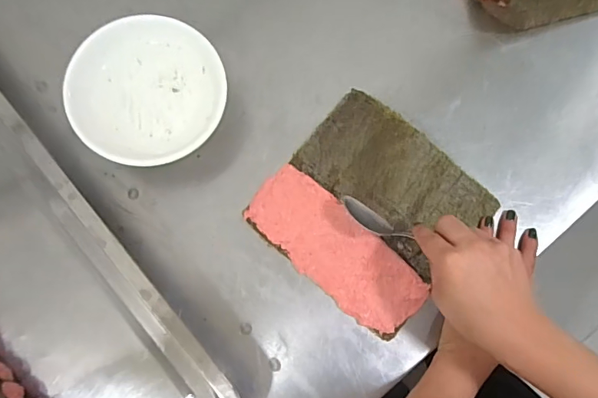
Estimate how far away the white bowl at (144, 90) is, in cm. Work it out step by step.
Edges: (62, 90), (227, 90)
Physical size ≈ 16.1 cm
Size in pixels = 227 - 62 = 165 px
Focal length ≈ 460 px
Distance = focal length * physical size / size in pixels = 460 * 16.1 / 165 = 44.9 cm
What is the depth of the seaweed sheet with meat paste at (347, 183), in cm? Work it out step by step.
Edges: (274, 173), (423, 305)
Physical size ≈ 20.1 cm
Size in pixels = sqrt((423 - 274)^2 + (305 - 173)^2) = 199 px
Distance = focal length * physical size / size in pixels = 460 * 20.1 / 199 = 46.5 cm
